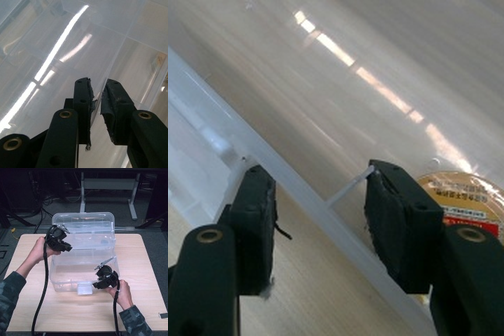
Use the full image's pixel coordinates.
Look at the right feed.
### I'd like the distance from the camera to the round tin @ (479, 210). (in mm) Return JSON.
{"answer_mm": 140}

### Using depth, how far is point (230, 168) from the round tin @ (479, 210)? (in mm) Return JSON.
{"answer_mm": 113}

### What is the distance between the camera and point (268, 187)? (in mm) Return JSON.
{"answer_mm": 83}

### Let me know the depth of point (268, 20). (in mm) Return JSON.
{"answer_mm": 203}

